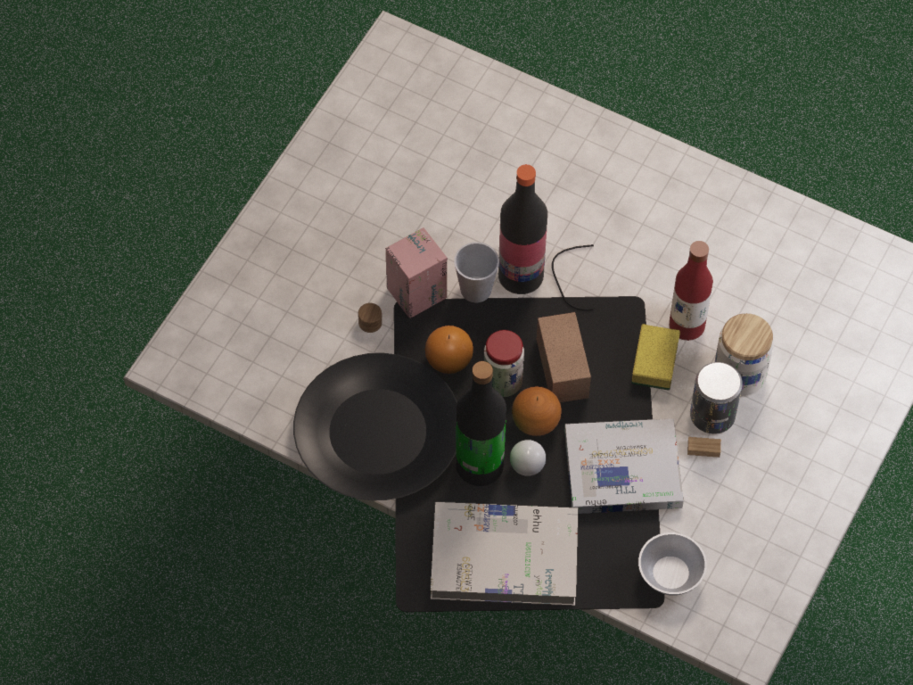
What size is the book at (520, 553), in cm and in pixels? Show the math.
Physical size: about 22.2 cm
Edges: (433, 550), (576, 556)
Size in pixels = sqrt((576 - 433)^2 + (556 - 550)^2) = 143 px
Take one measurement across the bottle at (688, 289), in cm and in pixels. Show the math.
Physical size: about 6.0 cm
Edges: (674, 287), (711, 293)
Size in pixels = sqrt((711 - 674)^2 + (293 - 287)^2) = 37 px
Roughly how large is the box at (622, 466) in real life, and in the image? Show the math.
Physical size: about 17.5 cm
Edges: (568, 469), (678, 463)
Size in pixels = sqrt((678 - 568)^2 + (469 - 463)^2) = 110 px
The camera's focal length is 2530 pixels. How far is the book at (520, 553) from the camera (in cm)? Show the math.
Distance = focal length * physical size / size in pixels = 2530 * 22.2 / 143 = 392.8 cm
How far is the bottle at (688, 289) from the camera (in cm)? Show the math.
Distance = focal length * physical size / size in pixels = 2530 * 6.0 / 37 = 410.3 cm
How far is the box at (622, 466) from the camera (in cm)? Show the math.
Distance = focal length * physical size / size in pixels = 2530 * 17.5 / 110 = 402.5 cm
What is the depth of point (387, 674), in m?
4.646
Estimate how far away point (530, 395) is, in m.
4.001
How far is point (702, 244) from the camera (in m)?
3.960
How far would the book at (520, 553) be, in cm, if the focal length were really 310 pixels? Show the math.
Distance = focal length * physical size / size in pixels = 310 * 22.2 / 143 = 48.1 cm
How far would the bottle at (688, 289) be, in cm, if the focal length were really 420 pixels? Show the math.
Distance = focal length * physical size / size in pixels = 420 * 6.0 / 37 = 68.1 cm
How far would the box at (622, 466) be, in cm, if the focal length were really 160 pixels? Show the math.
Distance = focal length * physical size / size in pixels = 160 * 17.5 / 110 = 25.5 cm
